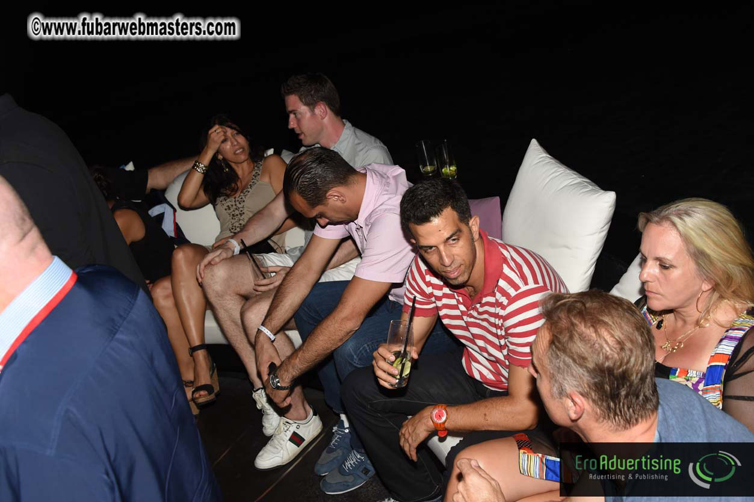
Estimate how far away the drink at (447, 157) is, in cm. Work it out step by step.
Edges: (443, 139), (450, 179)
Actual span ≈ 15.2 cm
Span in the image = √((450 − 443)² + (179 − 139)²) = 41 px
Focal length ≈ 840 px
Depth = focal length × actual span / span in the image = 840 × 15.2 / 41 = 311.4 cm
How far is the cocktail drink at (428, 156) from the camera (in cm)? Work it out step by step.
Edges: (423, 139), (430, 177)
Actual span ≈ 14.7 cm
Span in the image = √((430 − 423)² + (177 − 139)²) = 39 px
Depth = focal length × actual span / span in the image = 840 × 14.7 / 39 = 316.6 cm
